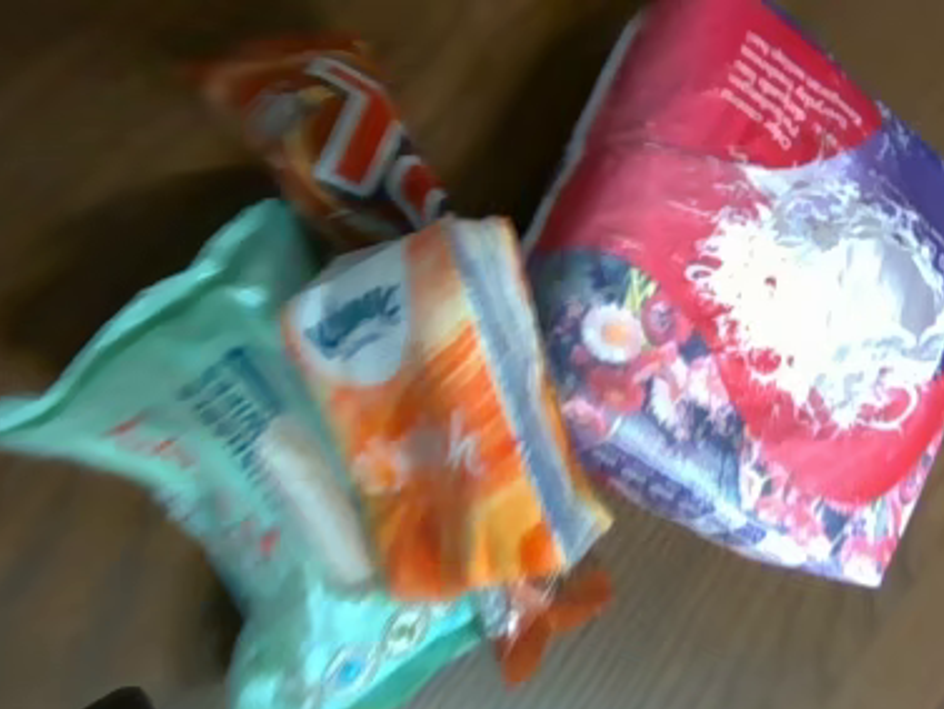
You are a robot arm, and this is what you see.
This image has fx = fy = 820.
1. how long is the thing, the orange packet at <406, 326>
Report lengths in centimetres.
7.1
2. Tell me if the orange packet at <406, 326> is wider than 3 cm. (yes/no)
yes
3. What is the depth value of the green packet at <179, 404> (centimetres)?
17.0
